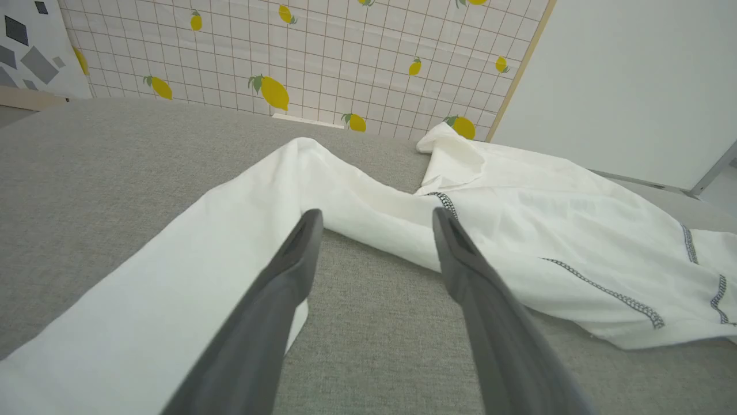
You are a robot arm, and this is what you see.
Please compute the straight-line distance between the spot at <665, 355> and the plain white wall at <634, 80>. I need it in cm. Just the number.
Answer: 118.9
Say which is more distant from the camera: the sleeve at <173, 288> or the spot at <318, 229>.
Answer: sleeve at <173, 288>
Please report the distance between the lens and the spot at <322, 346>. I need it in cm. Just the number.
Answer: 14.9
